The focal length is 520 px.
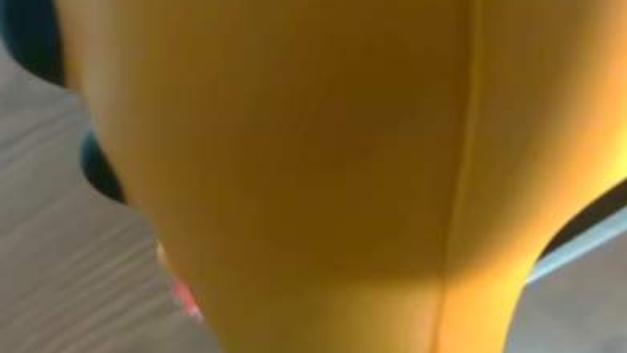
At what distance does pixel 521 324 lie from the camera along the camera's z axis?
0.340 metres

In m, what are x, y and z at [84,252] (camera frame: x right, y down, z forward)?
(-0.175, 0.058, 0.416)

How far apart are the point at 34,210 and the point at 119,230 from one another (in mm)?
77

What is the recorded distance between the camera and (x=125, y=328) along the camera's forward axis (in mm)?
393

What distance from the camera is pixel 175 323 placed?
38.7 cm

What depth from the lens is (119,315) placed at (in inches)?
15.62

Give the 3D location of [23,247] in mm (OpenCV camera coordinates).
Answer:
(-226, 55, 427)

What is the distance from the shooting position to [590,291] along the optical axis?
0.336 metres

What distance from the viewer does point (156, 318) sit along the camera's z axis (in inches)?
15.37

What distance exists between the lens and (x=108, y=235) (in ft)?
1.364

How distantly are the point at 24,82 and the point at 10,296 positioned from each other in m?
0.181

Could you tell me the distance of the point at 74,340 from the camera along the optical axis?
39.9cm

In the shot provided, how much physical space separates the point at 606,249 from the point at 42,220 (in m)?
0.422

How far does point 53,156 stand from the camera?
443 millimetres

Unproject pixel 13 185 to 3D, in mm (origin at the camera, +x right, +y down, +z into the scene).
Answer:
(-244, 6, 443)
